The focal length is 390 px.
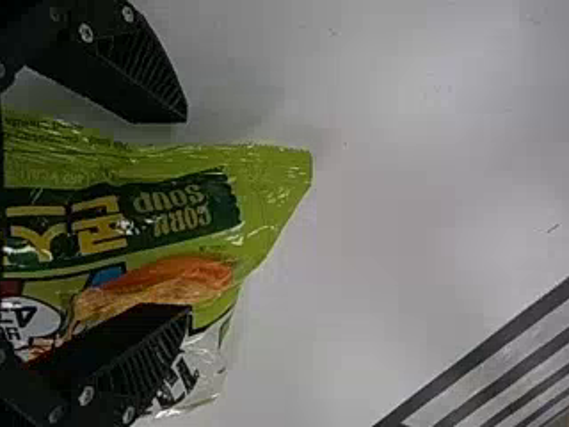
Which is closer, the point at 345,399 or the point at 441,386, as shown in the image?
the point at 345,399

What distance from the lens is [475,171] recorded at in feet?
0.969

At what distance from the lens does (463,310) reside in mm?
430

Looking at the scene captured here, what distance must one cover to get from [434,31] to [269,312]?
0.767 feet

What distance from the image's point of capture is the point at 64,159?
19.7cm

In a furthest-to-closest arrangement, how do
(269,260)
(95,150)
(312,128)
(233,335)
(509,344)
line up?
(509,344), (233,335), (269,260), (312,128), (95,150)

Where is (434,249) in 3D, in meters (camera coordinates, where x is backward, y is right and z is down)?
(-0.341, 0.138, 0.033)

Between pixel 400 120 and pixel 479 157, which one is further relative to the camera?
pixel 479 157

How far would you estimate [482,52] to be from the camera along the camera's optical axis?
0.230 meters

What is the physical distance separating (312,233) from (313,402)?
254mm

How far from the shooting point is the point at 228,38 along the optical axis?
0.608 ft

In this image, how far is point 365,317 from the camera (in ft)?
1.211

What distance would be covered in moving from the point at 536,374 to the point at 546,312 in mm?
1196

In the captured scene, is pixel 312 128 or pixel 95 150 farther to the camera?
pixel 312 128

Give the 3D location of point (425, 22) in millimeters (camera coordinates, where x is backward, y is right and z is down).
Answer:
(-209, 80, -108)

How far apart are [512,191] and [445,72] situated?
15.7 centimetres

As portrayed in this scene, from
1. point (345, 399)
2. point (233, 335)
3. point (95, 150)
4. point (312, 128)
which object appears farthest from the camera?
point (345, 399)

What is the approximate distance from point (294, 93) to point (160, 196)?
91mm

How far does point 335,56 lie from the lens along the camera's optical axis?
0.206m

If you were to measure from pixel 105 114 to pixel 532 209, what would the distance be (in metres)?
0.366

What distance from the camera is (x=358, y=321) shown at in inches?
14.49

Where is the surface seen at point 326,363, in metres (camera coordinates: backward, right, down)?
(-0.396, 0.044, 0.155)

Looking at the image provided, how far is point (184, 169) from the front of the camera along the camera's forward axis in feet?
0.714
